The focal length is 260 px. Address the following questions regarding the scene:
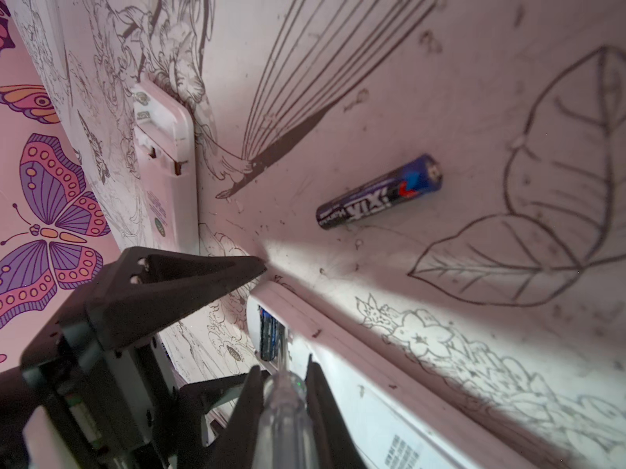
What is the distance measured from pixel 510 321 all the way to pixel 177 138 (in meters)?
0.161

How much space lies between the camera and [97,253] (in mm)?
460

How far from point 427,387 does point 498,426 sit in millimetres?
23

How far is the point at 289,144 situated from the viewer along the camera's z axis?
107 mm

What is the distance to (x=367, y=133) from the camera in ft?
0.285

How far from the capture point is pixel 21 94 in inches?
14.69

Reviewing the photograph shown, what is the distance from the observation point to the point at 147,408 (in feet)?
0.411

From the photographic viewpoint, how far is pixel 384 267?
103mm

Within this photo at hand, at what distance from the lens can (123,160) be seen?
0.806 feet

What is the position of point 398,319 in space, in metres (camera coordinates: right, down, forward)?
(0.032, 0.031, 0.109)

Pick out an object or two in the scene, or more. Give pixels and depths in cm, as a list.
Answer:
- screwdriver [281, 423]: 6.8 cm
- loose battery [378, 199]: 8.3 cm

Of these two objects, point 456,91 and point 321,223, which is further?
point 321,223

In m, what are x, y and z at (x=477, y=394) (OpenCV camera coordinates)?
(0.056, 0.052, 0.100)

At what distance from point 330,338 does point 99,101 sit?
28.4 centimetres

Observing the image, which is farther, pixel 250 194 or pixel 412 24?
pixel 250 194

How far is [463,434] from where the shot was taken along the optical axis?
10.0 cm

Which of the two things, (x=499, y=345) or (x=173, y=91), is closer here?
(x=499, y=345)
